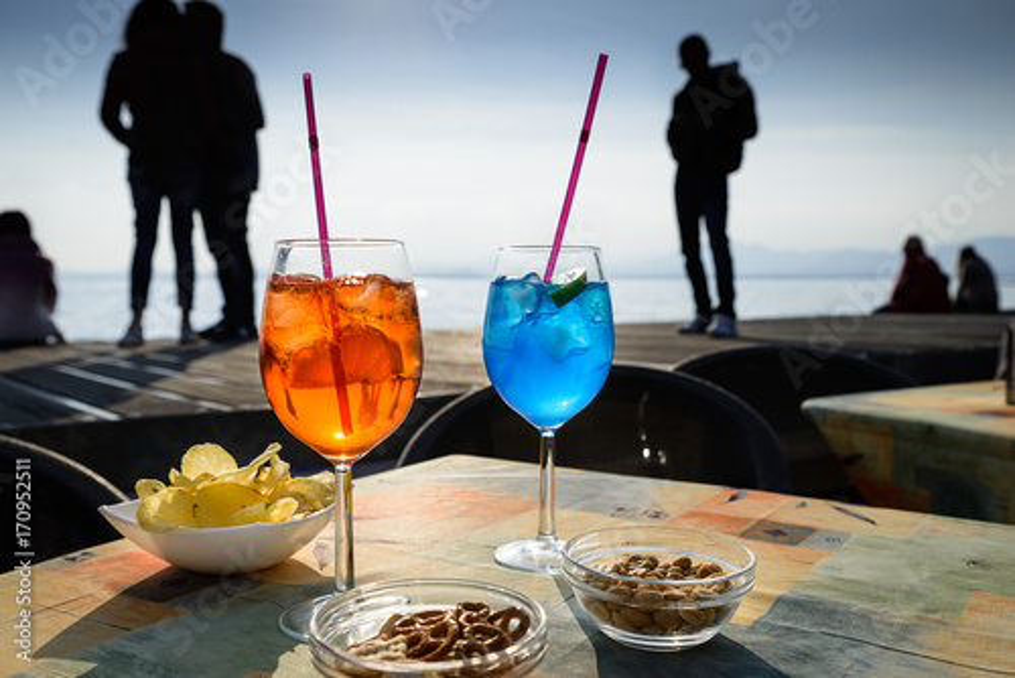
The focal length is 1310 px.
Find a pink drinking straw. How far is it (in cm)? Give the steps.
Location: (327, 260)
Edge pixels: (303, 74), (348, 431)
Size in pixels = sqrt((348 - 303)**2 + (431 - 74)**2) = 360 px
Physical size ~ 20.2 cm
Depth = focal length * physical size / size in pixels = 1310 * 20.2 / 360 = 73.5 cm
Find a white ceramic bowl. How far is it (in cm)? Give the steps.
Location: (220, 540)
Edge pixels: (100, 512), (319, 532)
Size in pixels = sqrt((319 - 100)**2 + (532 - 512)**2) = 220 px
Physical size ~ 12.2 cm
Depth = focal length * physical size / size in pixels = 1310 * 12.2 / 220 = 72.6 cm
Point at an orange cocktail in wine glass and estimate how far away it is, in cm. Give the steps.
Location: (337, 362)
Edge pixels: (301, 638), (346, 240)
Size in pixels = sqrt((346 - 301)**2 + (638 - 240)**2) = 401 px
Physical size ~ 22.6 cm
Depth = focal length * physical size / size in pixels = 1310 * 22.6 / 401 = 73.8 cm
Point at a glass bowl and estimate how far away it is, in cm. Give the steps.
Location: (658, 583)
Edge pixels: (565, 575), (750, 589)
Size in pixels = sqrt((750 - 565)**2 + (589 - 575)**2) = 186 px
Physical size ~ 9.1 cm
Depth = focal length * physical size / size in pixels = 1310 * 9.1 / 186 = 64.1 cm
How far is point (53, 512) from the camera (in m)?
0.986
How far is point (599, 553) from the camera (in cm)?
71.3
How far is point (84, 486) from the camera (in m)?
0.970
